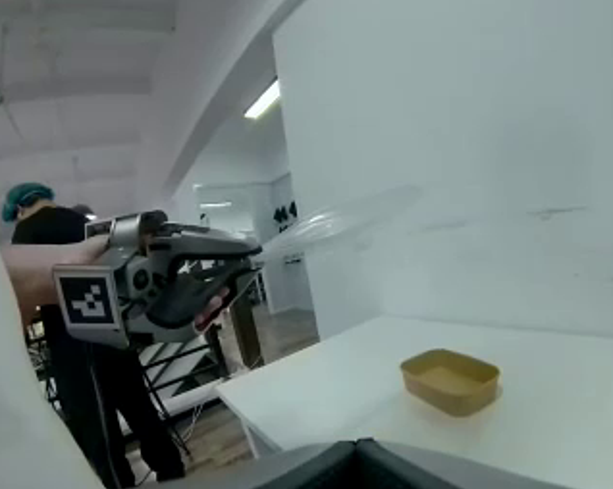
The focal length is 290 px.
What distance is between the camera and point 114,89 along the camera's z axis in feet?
12.443

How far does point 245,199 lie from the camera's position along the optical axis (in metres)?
5.352

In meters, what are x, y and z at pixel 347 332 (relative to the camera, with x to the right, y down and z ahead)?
(0.124, 0.266, 0.853)

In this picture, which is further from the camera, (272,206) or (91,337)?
(272,206)

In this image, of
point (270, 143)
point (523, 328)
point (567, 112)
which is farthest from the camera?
point (270, 143)

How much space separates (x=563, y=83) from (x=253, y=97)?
12.847 feet

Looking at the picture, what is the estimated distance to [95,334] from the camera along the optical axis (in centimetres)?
21.9

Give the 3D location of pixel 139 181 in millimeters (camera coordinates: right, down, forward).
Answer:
(-2717, -1079, 4631)

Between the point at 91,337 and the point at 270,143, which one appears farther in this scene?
the point at 270,143

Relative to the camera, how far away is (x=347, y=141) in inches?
39.96

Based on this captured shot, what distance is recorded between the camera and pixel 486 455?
248 mm

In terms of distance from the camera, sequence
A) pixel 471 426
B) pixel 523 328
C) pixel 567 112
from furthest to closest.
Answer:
pixel 523 328
pixel 567 112
pixel 471 426

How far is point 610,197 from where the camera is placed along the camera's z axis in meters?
0.403

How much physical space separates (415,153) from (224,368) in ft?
7.339

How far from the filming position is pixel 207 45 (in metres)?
1.994

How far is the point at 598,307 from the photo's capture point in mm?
422

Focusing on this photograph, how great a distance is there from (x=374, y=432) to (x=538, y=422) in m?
0.237

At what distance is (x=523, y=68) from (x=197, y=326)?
79.6cm

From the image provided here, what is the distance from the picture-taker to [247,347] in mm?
2434

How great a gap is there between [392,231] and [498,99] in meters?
0.473

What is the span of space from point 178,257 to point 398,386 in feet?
1.407

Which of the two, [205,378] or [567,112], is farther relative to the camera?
[205,378]

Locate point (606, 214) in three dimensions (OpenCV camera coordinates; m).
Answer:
(0.586, -0.091, 0.411)
